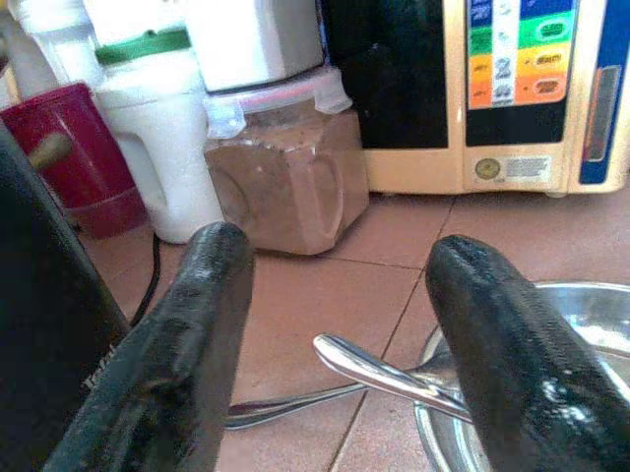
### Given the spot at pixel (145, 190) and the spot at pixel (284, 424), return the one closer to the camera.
The spot at pixel (284, 424).

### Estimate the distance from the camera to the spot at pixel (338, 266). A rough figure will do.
Looks like 33 cm.

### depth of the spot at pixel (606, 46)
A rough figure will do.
About 27 cm from the camera.

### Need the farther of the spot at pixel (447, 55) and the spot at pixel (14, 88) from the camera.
The spot at pixel (14, 88) sits farther back.

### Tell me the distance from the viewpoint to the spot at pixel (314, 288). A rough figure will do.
The depth is 31 cm.

